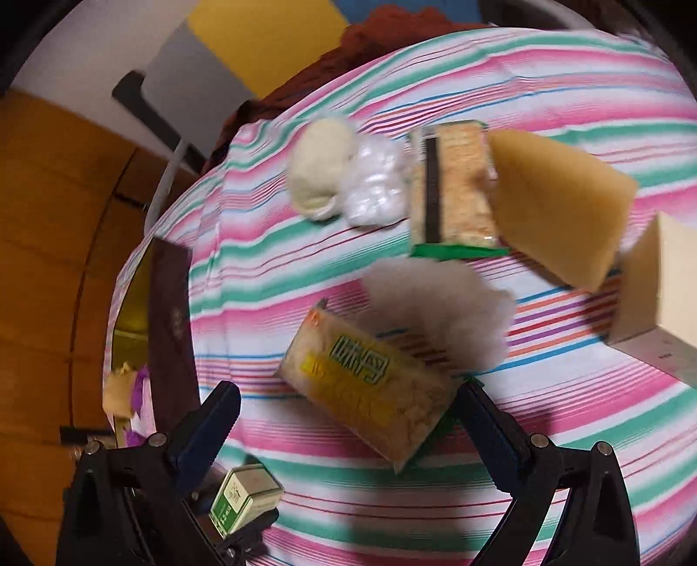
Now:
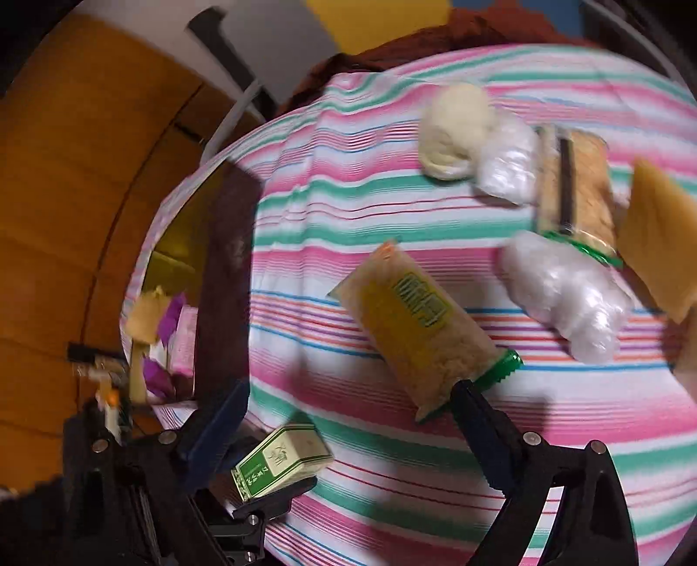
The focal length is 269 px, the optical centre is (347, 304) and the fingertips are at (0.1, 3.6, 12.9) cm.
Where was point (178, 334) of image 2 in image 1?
[144, 405]
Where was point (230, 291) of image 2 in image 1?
[176, 360]
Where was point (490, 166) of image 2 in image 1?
[352, 198]
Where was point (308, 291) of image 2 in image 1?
[232, 350]
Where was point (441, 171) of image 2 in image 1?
[314, 214]
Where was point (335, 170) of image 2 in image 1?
[239, 232]
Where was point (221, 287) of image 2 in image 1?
[170, 357]
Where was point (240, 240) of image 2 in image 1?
[176, 311]
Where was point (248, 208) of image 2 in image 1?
[182, 277]
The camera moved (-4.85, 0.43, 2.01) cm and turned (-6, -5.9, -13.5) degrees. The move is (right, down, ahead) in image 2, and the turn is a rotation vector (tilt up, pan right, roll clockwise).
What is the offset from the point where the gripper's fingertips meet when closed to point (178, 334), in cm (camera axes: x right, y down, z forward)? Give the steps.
Same point in image 1: (144, 405)
Lens distortion: too large to triangulate
Depth by eye: about 22.9 cm
Right of the camera: about -16.9 cm
Down from the camera: about 2.9 cm
Offset = (right, down, depth) - fingertips = (-16.9, 2.9, 22.9) - (0.1, 3.6, 12.9) = (-17.0, -0.7, 10.0) cm
Between the fingers? no
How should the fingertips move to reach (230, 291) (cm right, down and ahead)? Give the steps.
Same point in image 1: (176, 360)
Lens distortion: too large to triangulate
Depth by eye: about 22.2 cm
Right of the camera: about -10.4 cm
Down from the camera: about -1.2 cm
Offset = (right, down, depth) - fingertips = (-10.4, -1.2, 22.2) - (0.1, 3.6, 12.9) = (-10.5, -4.8, 9.3) cm
Between the fingers? no
